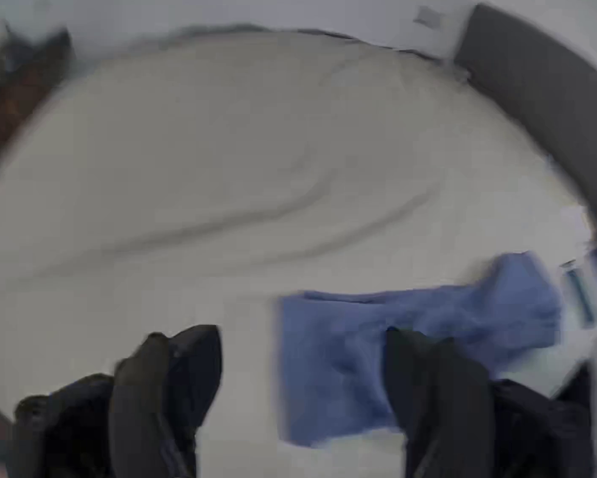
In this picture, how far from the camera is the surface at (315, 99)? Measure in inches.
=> 20.7 inches
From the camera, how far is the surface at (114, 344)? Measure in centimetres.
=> 22.5 centimetres
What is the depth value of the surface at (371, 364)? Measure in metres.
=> 0.231 metres
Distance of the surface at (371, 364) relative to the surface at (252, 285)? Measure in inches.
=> 6.4 inches
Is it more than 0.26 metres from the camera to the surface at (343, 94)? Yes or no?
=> Yes
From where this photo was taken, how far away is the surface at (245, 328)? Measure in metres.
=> 0.252 metres
